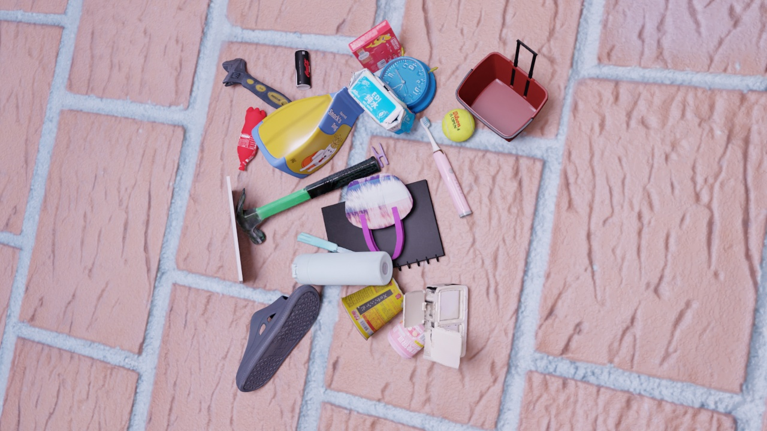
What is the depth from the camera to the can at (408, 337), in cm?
107.6
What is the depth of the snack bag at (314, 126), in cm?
111.1
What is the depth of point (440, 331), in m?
0.950
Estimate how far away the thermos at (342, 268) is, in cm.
109.1
